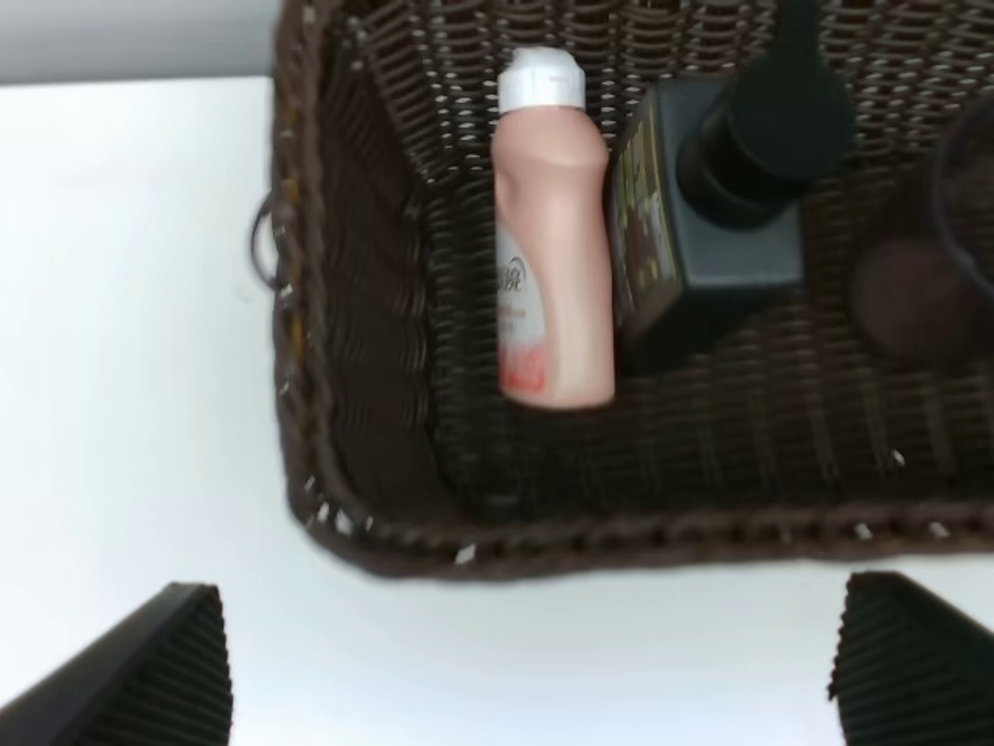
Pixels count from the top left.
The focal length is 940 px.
The lateral shift required before the jaws line up with the black pump bottle at pixel 715,188 is 4.8 cm right.
The end effector reaches the pink bottle at pixel 550,233 with its fingertips after moving 1.1 cm right, 0.6 cm up and 17.1 cm forward.
